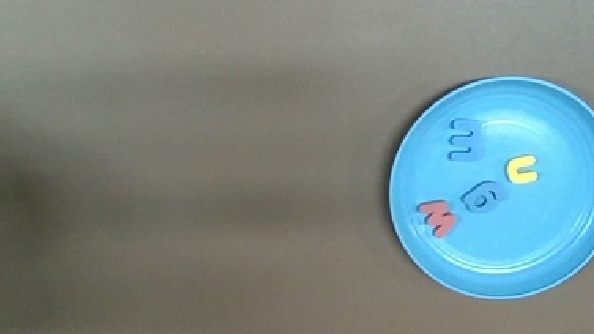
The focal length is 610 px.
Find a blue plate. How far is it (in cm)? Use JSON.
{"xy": [508, 172], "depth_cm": 53.5}
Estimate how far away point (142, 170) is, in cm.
55.1
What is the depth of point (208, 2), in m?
0.507
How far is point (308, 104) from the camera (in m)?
0.529
